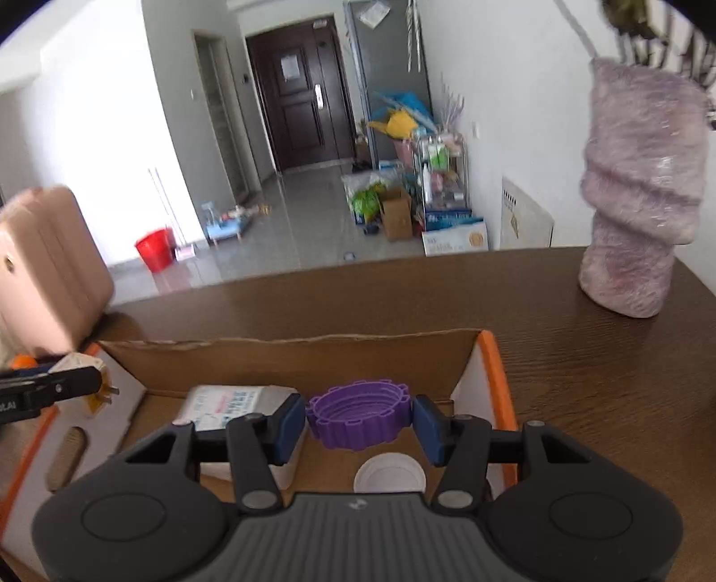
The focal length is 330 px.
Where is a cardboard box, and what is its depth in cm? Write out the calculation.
Position in the image: (396, 215)
Opposite edges: (381, 215), (411, 212)
Span in the image = √((411 − 381)² + (215 − 212)²) = 30 px
Real span ≈ 18.0 cm
Distance = focal length × real span ÷ span in the image = 330 × 18.0 ÷ 30 = 198.0 cm
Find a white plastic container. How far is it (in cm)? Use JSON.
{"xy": [210, 407], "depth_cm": 19.8}
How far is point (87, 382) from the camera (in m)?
0.149
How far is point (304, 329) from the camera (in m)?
0.315
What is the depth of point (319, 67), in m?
3.212
